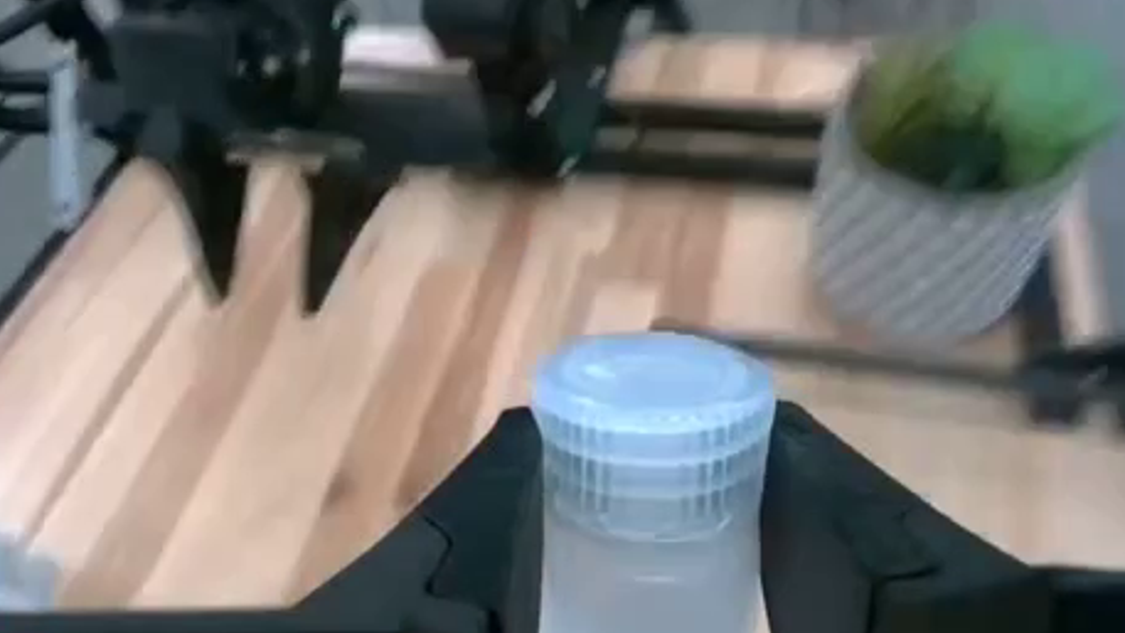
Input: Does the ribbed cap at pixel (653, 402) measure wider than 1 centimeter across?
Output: Yes.
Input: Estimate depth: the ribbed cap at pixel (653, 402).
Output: 9.2 centimeters.
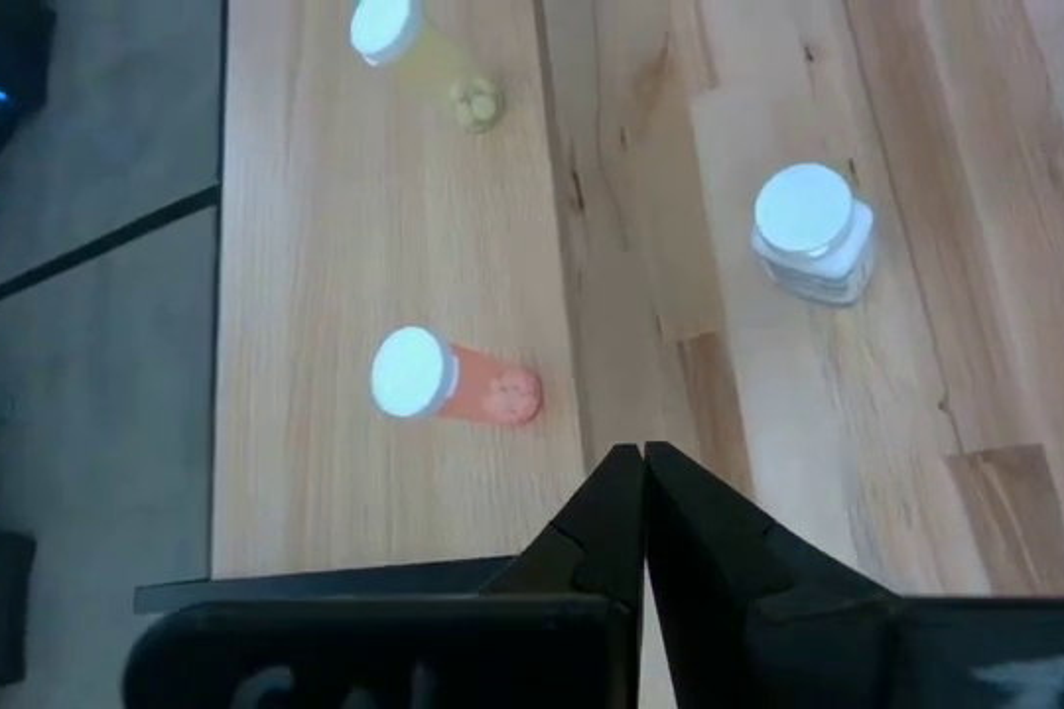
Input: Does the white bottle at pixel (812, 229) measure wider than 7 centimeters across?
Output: No.
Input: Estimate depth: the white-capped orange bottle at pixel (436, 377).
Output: 18.0 centimeters.
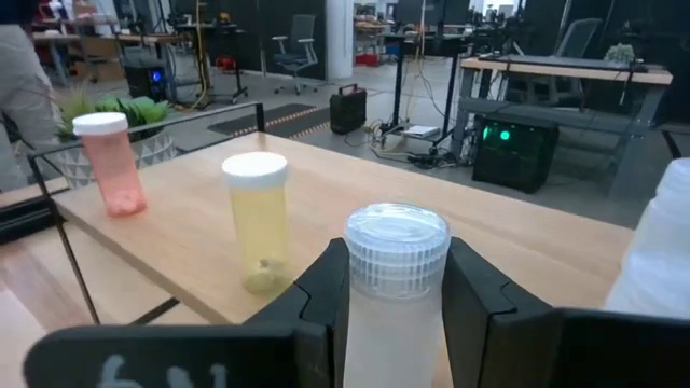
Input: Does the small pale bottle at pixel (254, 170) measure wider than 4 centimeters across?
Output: No.
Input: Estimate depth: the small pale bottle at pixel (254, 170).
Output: 14.1 centimeters.
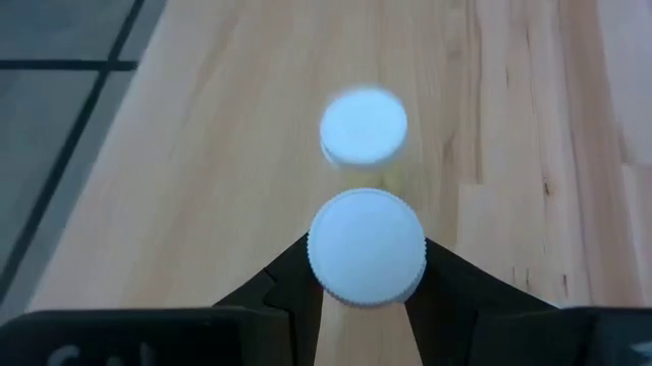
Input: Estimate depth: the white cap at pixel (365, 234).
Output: 7.4 centimeters.
